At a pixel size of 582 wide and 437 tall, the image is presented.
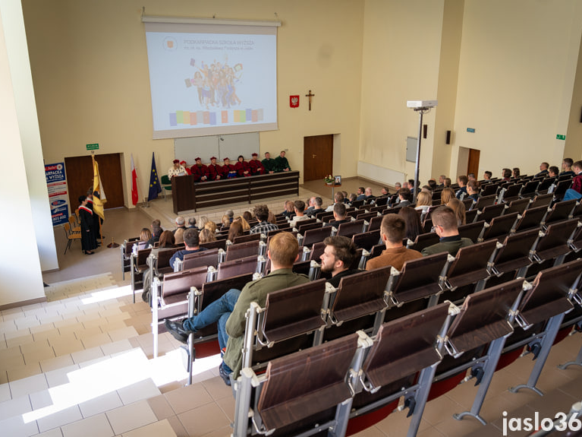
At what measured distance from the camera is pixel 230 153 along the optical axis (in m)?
15.1

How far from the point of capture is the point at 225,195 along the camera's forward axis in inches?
559

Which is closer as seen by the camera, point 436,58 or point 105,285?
point 105,285

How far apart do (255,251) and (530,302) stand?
330cm

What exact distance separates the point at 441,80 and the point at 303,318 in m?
12.2

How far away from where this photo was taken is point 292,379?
85.0 inches

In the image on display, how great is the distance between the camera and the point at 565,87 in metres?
10.8

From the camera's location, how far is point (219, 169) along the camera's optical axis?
14430 millimetres

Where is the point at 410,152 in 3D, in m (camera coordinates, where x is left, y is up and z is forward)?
(-3.76, 2.07, 14.98)

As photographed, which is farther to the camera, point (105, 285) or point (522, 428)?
point (105, 285)

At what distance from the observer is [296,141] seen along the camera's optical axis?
16188 mm

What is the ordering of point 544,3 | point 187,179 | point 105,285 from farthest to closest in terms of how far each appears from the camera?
point 187,179 → point 544,3 → point 105,285

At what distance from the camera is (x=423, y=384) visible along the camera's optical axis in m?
2.72

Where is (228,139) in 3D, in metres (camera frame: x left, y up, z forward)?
(1.93, 2.45, 14.99)

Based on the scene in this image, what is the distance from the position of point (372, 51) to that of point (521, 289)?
47.6 ft

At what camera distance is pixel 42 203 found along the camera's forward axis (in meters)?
9.54

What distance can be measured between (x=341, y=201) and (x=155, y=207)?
676 centimetres

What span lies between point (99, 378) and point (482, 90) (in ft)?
39.7

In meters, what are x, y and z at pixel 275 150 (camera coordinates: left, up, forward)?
(0.52, 2.23, 15.90)

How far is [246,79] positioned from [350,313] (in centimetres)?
1265

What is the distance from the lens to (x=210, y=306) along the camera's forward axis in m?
3.63

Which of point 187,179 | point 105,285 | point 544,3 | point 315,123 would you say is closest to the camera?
point 105,285

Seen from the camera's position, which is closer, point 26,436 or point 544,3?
point 26,436
